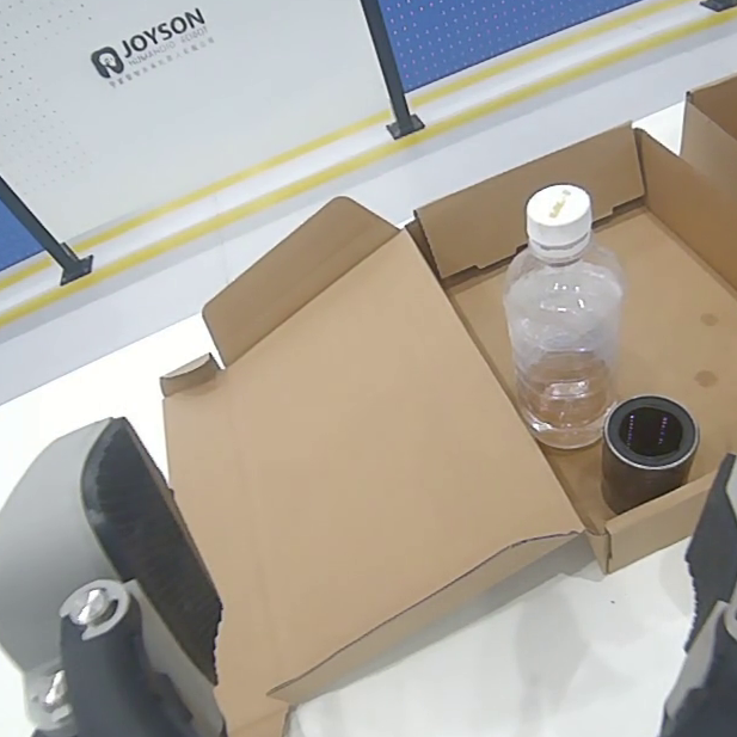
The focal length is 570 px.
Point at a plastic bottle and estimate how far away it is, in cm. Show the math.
Position in the image: (563, 282)
Opposite edges: (507, 312), (618, 321)
Apparent size = √((618 - 507)² + (321 - 312)²) = 111 px
True size ≈ 6.1 cm
Depth = focal length × true size / apparent size = 570 × 6.1 / 111 = 31.3 cm
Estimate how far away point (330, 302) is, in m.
0.481
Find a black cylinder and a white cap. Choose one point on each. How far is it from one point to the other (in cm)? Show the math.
Black cylinder: pixel (652, 435), depth ≈ 33.8 cm
White cap: pixel (557, 212), depth ≈ 26.3 cm
Offset across the image ≈ 12.7 cm
Depth offset = 33.8 - 26.3 = 7.5 cm
Distance = √(offset across the image² + depth offset²) = √(12.7² + 7.5²) = 14.7 cm
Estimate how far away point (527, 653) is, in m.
0.333
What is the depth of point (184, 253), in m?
2.154
